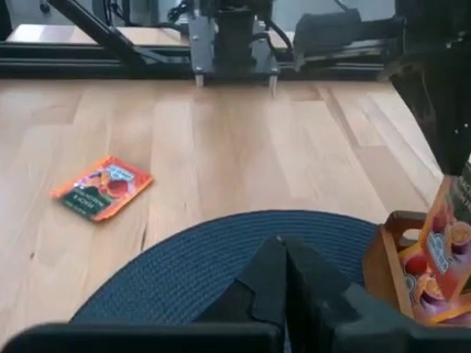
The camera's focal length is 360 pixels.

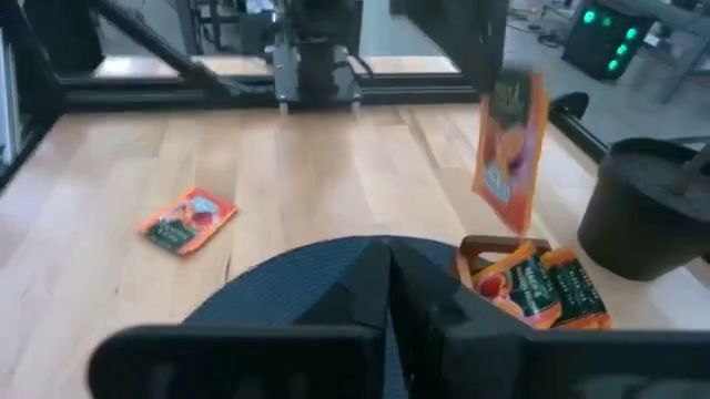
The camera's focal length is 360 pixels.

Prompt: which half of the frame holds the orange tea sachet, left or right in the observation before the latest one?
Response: Left

